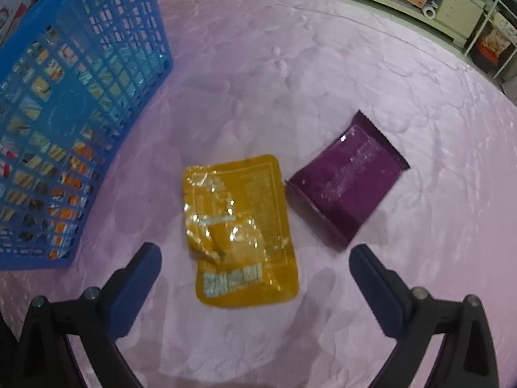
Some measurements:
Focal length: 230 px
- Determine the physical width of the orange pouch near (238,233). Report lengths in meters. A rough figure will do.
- Around 0.06 m, I'd say.
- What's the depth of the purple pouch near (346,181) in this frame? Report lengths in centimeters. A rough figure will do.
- The camera is 12 cm from the purple pouch near (346,181).
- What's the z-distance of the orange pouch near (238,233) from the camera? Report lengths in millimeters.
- Looks like 120 mm.
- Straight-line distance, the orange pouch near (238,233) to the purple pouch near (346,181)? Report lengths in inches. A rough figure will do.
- I'd say 3 in.
